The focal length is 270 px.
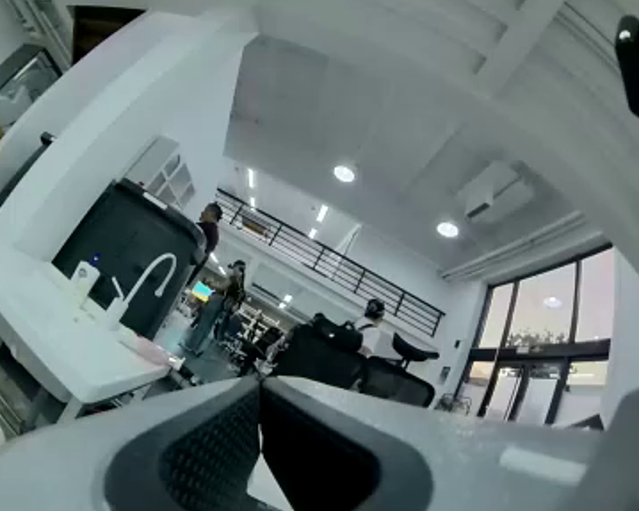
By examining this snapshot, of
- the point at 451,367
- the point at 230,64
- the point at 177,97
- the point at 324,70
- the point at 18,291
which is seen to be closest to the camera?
the point at 18,291

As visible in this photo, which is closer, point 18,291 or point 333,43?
point 18,291

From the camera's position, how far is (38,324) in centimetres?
39.0

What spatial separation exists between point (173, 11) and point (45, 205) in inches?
71.26

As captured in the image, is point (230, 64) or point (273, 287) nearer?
point (230, 64)

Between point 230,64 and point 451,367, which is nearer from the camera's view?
point 230,64

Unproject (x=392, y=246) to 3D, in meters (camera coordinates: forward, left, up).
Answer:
(7.591, -2.042, 0.242)

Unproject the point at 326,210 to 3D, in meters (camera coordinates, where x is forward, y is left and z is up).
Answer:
(7.389, -0.213, 1.222)

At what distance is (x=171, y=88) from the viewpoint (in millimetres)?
1042

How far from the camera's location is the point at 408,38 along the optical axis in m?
1.333

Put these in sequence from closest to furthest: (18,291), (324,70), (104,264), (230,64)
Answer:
(18,291), (104,264), (230,64), (324,70)

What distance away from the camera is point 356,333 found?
1829 millimetres

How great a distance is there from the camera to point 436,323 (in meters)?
7.191

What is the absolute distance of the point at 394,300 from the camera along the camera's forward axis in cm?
711.5

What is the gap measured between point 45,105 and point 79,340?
71.46 inches

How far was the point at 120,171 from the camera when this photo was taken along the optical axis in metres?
1.010

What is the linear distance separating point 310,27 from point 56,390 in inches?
79.77

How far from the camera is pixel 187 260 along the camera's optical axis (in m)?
1.196

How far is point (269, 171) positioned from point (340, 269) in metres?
3.393

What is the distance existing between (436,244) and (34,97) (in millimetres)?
8281

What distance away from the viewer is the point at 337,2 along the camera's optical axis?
4.255 feet

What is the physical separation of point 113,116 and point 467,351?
25.066 ft

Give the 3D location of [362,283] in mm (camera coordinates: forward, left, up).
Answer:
(7129, -1125, -743)
